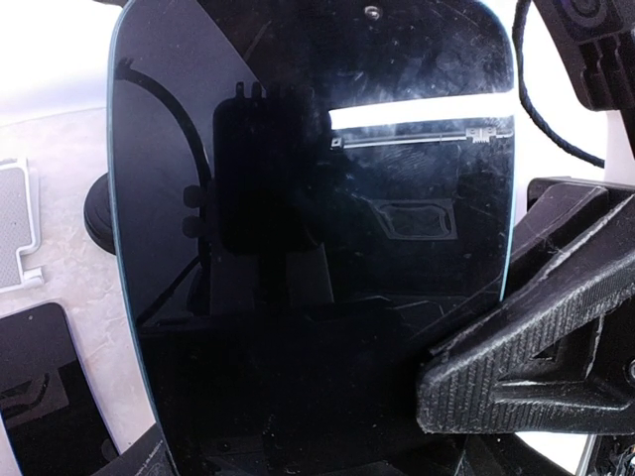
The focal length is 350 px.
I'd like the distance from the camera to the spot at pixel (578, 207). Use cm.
Approximately 7.3 cm.
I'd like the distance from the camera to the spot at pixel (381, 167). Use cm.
Approximately 5.3 cm.
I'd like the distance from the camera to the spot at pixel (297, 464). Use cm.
Approximately 6.4 cm.
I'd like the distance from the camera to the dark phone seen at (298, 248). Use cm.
Approximately 5.4 cm.
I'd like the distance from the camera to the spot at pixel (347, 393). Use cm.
Approximately 6.1 cm.
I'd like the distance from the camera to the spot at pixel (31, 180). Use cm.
Approximately 26.6 cm.
